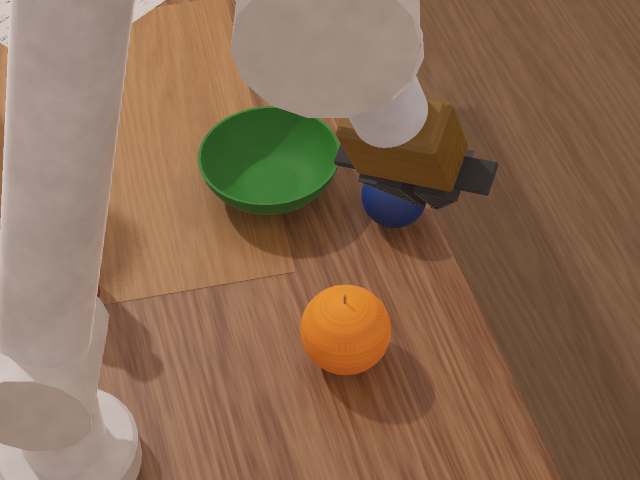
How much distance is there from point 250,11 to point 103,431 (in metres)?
0.584

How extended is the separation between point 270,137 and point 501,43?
1581 mm

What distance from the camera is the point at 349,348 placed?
3.962 ft

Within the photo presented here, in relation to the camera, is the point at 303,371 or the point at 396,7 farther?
the point at 303,371

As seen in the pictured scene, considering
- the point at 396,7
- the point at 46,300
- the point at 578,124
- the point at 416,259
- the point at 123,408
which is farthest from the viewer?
the point at 578,124

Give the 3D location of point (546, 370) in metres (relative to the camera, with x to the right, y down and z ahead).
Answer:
(0.391, 0.226, 2.340)

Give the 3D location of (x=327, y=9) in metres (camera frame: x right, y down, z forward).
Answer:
(0.004, -0.113, 0.666)

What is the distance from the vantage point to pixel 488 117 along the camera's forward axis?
2.778 m

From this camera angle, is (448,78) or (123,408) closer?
(123,408)

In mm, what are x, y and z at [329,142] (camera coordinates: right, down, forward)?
(10, -102, 1418)

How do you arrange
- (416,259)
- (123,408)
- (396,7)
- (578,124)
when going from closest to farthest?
(396,7), (123,408), (416,259), (578,124)

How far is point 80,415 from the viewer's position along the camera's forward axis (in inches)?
41.53

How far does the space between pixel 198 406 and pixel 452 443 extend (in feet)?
0.767

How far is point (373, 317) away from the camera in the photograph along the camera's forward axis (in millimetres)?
1216

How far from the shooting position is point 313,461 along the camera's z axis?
1.196 meters

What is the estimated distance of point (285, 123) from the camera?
1.448 metres

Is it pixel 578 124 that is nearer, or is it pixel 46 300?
pixel 46 300

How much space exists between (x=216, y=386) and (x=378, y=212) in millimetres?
242

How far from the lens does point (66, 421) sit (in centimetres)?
106.2

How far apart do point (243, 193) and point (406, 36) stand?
751mm

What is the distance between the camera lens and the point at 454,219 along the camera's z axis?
2.588m

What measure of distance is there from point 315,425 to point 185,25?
598 millimetres

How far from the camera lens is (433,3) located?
303.7 centimetres
